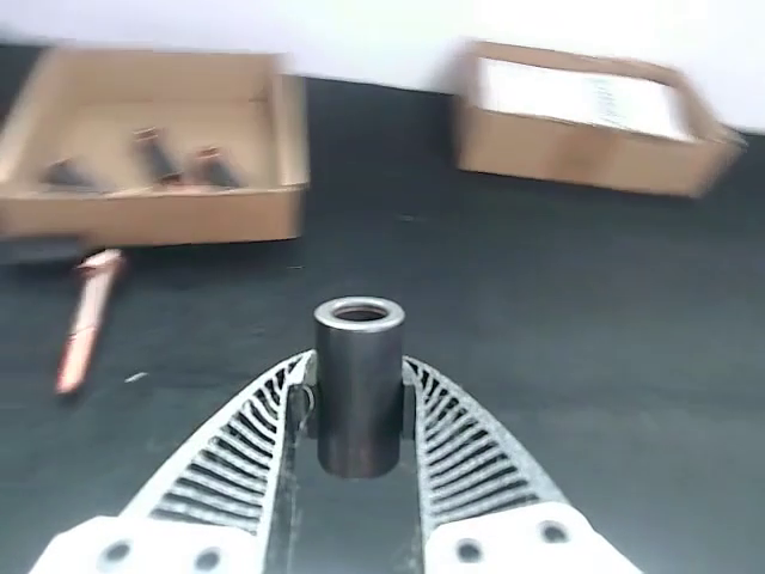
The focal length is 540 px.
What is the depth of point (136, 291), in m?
0.310
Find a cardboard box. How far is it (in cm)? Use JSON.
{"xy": [84, 102], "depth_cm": 39.4}
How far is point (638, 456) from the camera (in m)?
0.267
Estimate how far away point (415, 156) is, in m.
0.422
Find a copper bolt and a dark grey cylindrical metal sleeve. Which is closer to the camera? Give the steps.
Copper bolt: at (99, 269), depth ≈ 30.7 cm
Dark grey cylindrical metal sleeve: at (360, 329), depth ≈ 11.7 cm
Compare the depths: 11.7 < 30.7
Closer: dark grey cylindrical metal sleeve
